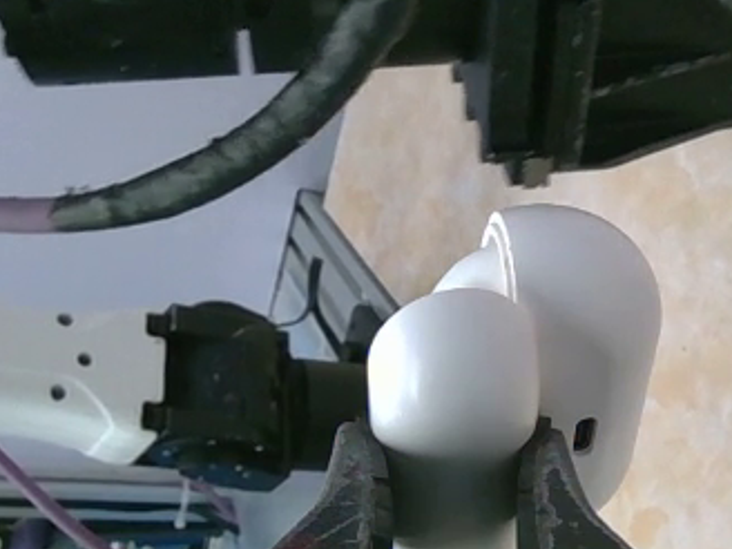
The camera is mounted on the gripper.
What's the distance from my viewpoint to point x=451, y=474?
about 0.118m
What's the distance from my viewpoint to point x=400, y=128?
about 0.631m
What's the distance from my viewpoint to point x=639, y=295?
about 0.158m
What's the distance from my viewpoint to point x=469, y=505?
about 0.118m
